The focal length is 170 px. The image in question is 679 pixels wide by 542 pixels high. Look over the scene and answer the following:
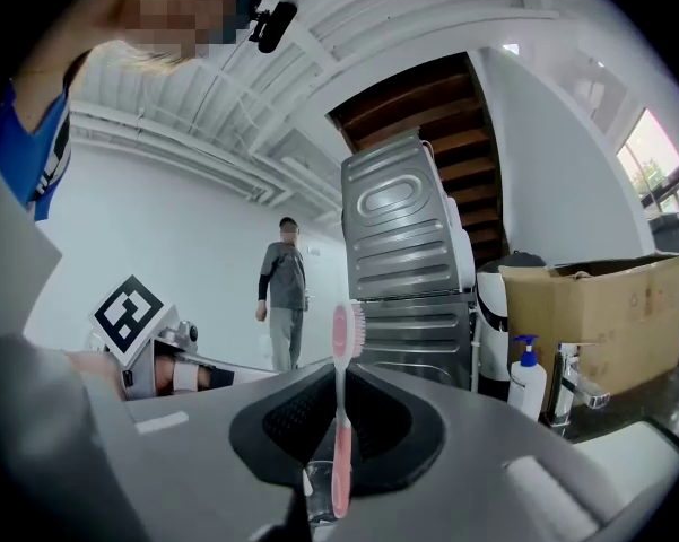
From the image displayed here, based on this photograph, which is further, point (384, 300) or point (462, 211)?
point (462, 211)

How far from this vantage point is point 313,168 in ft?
6.497

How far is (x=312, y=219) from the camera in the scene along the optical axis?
9.256ft

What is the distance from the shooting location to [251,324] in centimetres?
178.3

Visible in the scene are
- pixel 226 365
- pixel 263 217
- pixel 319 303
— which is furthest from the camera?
pixel 319 303

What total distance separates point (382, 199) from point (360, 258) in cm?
29.3

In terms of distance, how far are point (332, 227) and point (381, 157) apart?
242.5 centimetres

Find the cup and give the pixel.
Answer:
[316,481]

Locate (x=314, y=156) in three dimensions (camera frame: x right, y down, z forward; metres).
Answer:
(-0.294, -1.349, 1.793)

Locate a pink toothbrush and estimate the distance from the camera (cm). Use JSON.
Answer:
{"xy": [342, 414], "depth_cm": 9.0}

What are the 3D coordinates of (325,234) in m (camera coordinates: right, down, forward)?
(-0.246, -0.664, 3.042)

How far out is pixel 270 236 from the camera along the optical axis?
2166 millimetres

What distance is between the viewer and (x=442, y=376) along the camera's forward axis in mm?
493

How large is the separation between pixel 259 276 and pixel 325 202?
1394 millimetres

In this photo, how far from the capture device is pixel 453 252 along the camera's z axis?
1.791ft

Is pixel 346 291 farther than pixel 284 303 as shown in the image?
Yes

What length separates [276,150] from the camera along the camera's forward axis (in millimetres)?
1631

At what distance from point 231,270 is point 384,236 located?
1711 millimetres

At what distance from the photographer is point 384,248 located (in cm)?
70.8
